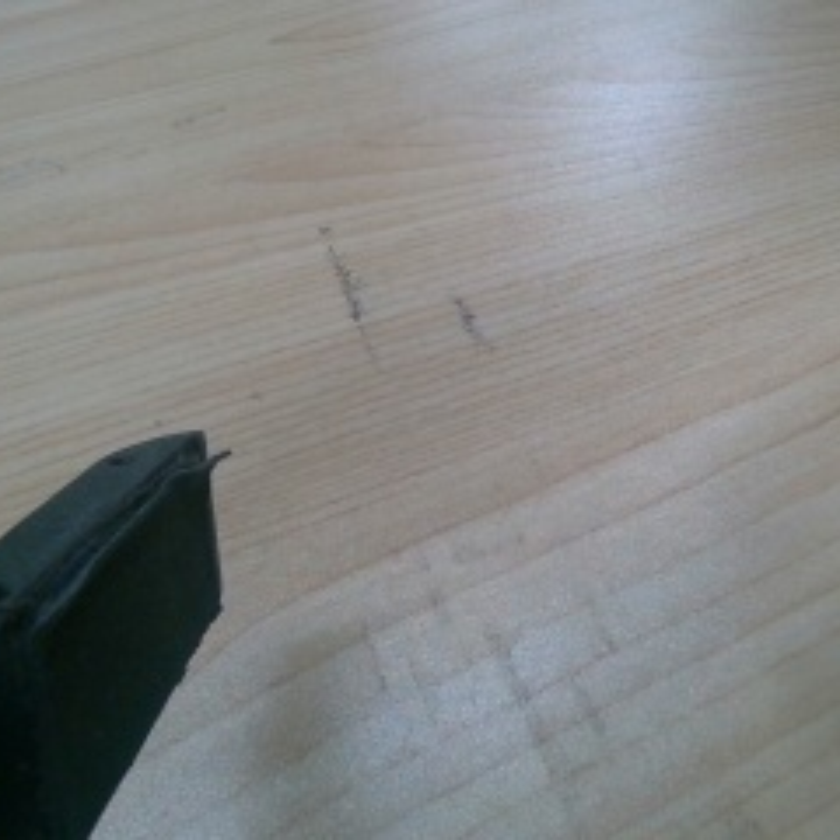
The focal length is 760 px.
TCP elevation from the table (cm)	2.1
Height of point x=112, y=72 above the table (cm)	0.0
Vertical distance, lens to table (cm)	12.1
